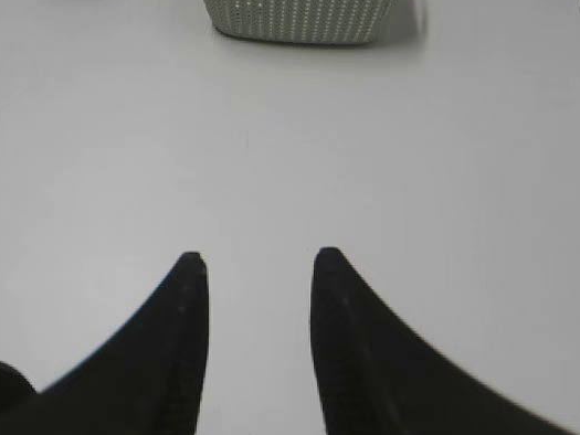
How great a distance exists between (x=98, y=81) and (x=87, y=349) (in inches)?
9.83

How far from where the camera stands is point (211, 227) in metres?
0.403

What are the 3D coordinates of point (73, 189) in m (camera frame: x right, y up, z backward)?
(-0.166, 0.022, -0.412)

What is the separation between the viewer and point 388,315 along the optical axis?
9.3 cm

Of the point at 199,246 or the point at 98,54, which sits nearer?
the point at 199,246

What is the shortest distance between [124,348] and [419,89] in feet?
1.549

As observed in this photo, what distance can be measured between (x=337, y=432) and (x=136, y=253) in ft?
1.018

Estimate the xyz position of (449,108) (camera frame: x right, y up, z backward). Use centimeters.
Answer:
(14.5, 9.9, -49.6)

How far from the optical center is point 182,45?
517 millimetres

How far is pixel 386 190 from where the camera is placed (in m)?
0.437

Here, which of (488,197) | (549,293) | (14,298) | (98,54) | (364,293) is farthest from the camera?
(98,54)

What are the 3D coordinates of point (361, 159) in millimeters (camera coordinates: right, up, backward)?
(60, 48, -453)

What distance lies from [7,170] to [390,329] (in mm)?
408

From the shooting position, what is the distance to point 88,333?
0.352 meters

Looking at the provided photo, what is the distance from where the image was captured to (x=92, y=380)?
7.2cm

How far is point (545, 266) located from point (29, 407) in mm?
407

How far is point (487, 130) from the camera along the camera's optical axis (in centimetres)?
48.4

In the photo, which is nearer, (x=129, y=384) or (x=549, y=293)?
(x=129, y=384)

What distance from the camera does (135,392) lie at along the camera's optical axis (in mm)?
70

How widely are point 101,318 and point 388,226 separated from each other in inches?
8.49

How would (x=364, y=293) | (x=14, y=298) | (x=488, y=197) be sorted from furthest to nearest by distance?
(x=488, y=197) > (x=14, y=298) > (x=364, y=293)

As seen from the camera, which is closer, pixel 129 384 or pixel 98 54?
pixel 129 384

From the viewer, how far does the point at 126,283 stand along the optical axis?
37.3 centimetres
